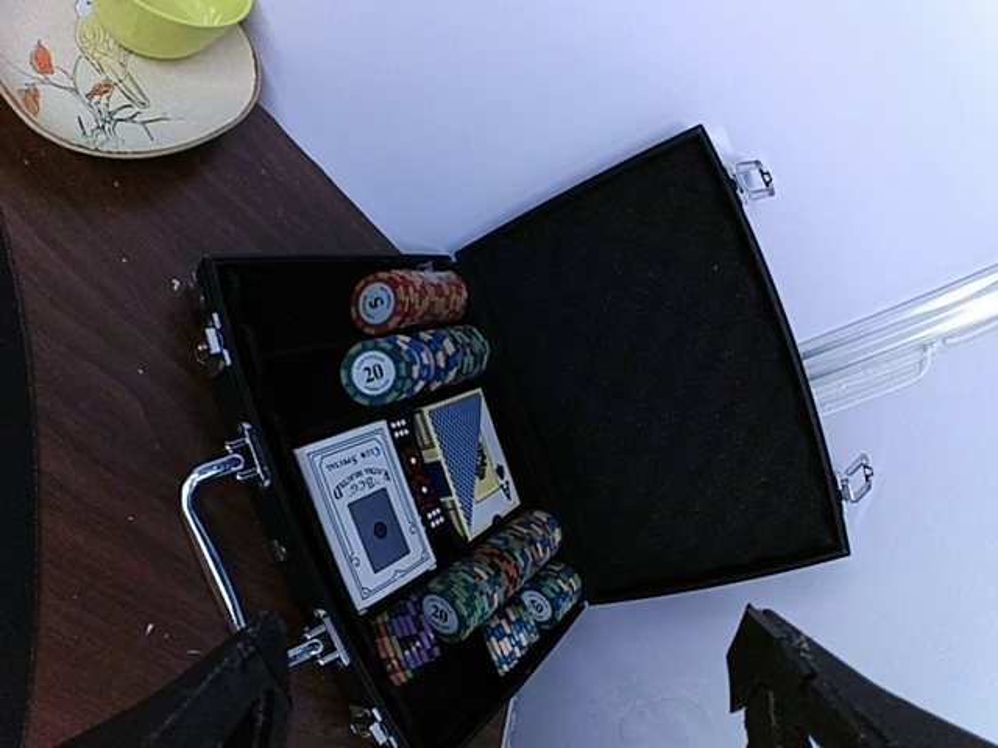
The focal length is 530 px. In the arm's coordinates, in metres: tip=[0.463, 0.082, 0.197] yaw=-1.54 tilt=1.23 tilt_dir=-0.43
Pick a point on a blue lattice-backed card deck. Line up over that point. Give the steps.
Blue lattice-backed card deck: pixel (456, 432)
Where the gripper would land: (195, 639)
Gap right in the image ≈ 0.133 m
Gap up in the image ≈ 0.152 m
Image right, in the arm's axes = (cos(yaw), sin(yaw)) = (cos(-1.54), sin(-1.54)) = (0.031, -1.000)
Image up, in the arm's axes = (-sin(yaw), cos(yaw)) = (1.000, 0.031)
Move = gap right × image right + gap up × image up = 0.133 × (0.031, -1.000) + 0.152 × (1.000, 0.031) = (0.156, -0.128) m
New position = tip + move = (0.463, 0.082) + (0.156, -0.128) = (0.619, -0.046) m
Distance to move = √(0.156² + (-0.128)²) = 0.202 m
Lined up to begin with (within 0.02 m)? 0.202 ≥ 0.02, so no
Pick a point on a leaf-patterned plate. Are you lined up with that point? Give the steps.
Leaf-patterned plate: pixel (99, 100)
Where the gripper would land: (195, 639)
Gap right in the image ≈ -0.160 m
Gap up in the image ≈ 0.239 m
Image right, in the arm's axes = (cos(yaw), sin(yaw)) = (cos(-1.54), sin(-1.54)) = (0.031, -1.000)
Image up, in the arm's axes = (-sin(yaw), cos(yaw)) = (1.000, 0.031)
Move = gap right × image right + gap up × image up = -0.160 × (0.031, -1.000) + 0.239 × (1.000, 0.031) = (0.234, 0.167) m
New position = tip + move = (0.463, 0.082) + (0.234, 0.167) = (0.697, 0.249) m
Distance to move = √(0.234² + 0.167²) = 0.287 m
Lined up (within 0.02 m)? 0.287 ≥ 0.02, so no
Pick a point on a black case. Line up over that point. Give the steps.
Black case: pixel (646, 385)
Where the gripper would land: (195, 639)
Gap right in the image ≈ 0.208 m
Gap up in the image ≈ 0.181 m
Image right, in the arm's axes = (cos(yaw), sin(yaw)) = (cos(-1.54), sin(-1.54)) = (0.031, -1.000)
Image up, in the arm's axes = (-sin(yaw), cos(yaw)) = (1.000, 0.031)
Move = gap right × image right + gap up × image up = 0.208 × (0.031, -1.000) + 0.181 × (1.000, 0.031) = (0.187, -0.202) m
New position = tip + move = (0.463, 0.082) + (0.187, -0.202) = (0.650, -0.120) m
Distance to move = √(0.187² + (-0.202)²) = 0.275 m
Lined up to begin with (within 0.02 m)? 0.275 ≥ 0.02, so no
